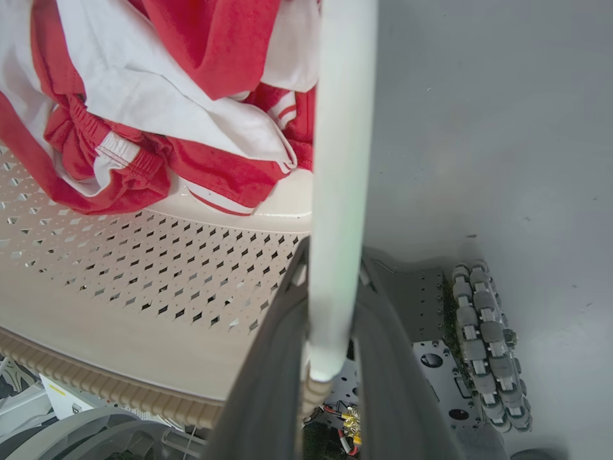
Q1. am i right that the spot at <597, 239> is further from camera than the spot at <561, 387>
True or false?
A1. False.

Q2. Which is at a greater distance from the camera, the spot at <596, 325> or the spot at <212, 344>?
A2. spot at <596, 325>

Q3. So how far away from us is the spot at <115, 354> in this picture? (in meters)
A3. 0.192

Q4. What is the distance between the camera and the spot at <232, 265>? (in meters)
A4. 0.252

